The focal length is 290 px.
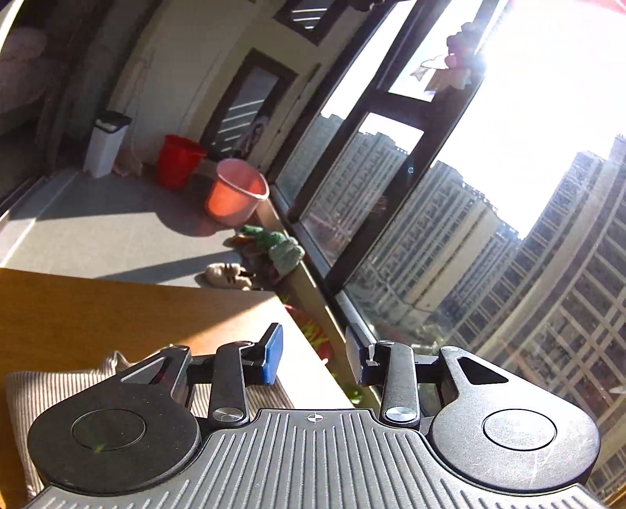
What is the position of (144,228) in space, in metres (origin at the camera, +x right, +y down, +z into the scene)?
(-0.902, -0.171, 1.398)

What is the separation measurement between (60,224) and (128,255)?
1.326 feet

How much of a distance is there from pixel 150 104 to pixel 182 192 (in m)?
0.733

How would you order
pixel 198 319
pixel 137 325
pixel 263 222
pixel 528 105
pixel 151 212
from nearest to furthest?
pixel 137 325 → pixel 198 319 → pixel 528 105 → pixel 151 212 → pixel 263 222

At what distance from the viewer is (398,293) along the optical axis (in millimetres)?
1245

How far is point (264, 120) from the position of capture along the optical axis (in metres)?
2.186

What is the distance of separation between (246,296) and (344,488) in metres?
0.457

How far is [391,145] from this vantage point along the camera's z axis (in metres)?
1.451

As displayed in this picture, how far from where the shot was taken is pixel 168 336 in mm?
320

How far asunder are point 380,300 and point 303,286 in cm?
39.5

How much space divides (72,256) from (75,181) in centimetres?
71.6

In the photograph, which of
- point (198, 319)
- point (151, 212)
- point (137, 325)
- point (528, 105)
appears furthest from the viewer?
point (151, 212)

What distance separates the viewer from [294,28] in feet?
5.867

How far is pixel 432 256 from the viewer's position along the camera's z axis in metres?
1.154

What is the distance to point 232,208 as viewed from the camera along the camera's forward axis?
185.7 cm

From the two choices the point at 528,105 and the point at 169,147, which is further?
the point at 169,147

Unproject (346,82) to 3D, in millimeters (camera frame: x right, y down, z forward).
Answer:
(270, -1406, 2027)

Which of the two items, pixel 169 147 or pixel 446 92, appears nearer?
pixel 446 92

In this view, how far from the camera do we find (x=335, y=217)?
1.708 meters

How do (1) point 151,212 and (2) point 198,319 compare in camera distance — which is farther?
(1) point 151,212

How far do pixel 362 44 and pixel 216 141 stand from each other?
1.457 meters

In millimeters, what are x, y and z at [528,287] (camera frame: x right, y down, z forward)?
(770, 96, 842)

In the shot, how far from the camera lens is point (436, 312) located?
1104 mm
